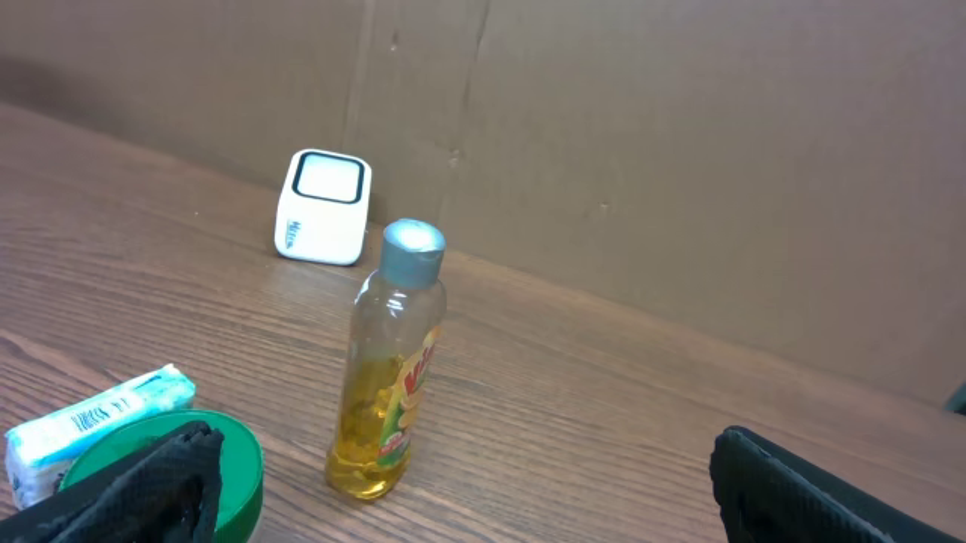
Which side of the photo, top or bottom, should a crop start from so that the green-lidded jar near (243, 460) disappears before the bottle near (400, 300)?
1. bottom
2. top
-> 1
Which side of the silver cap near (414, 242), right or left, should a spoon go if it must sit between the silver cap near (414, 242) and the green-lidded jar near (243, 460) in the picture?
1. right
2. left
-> 2
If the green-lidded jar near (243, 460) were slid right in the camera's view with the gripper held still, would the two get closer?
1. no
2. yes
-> 2
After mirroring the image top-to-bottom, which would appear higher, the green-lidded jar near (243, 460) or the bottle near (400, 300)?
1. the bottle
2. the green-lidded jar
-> 2
